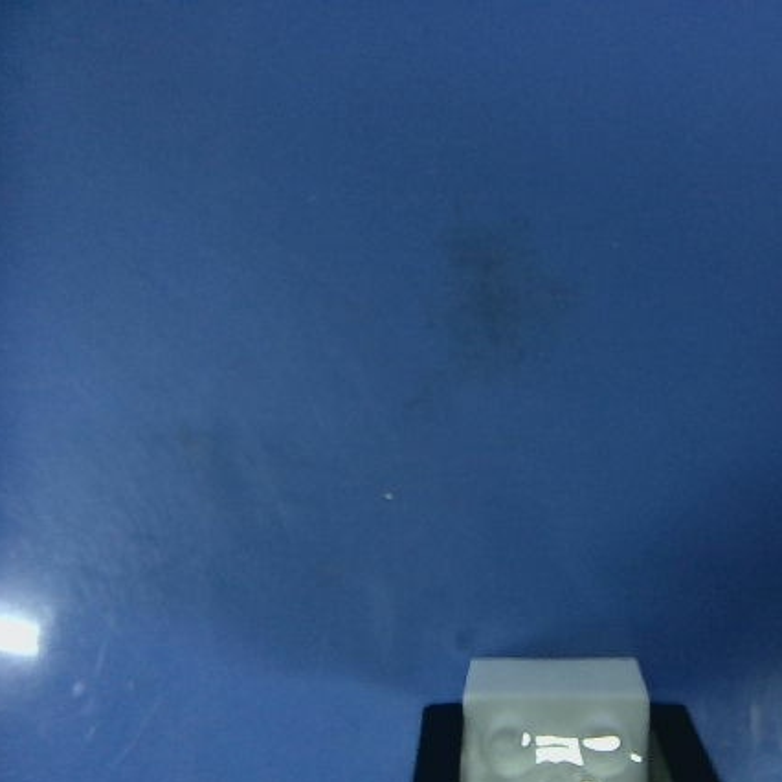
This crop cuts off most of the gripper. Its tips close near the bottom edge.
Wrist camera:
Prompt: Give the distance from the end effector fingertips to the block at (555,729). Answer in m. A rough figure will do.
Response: Estimated at 0.02 metres.

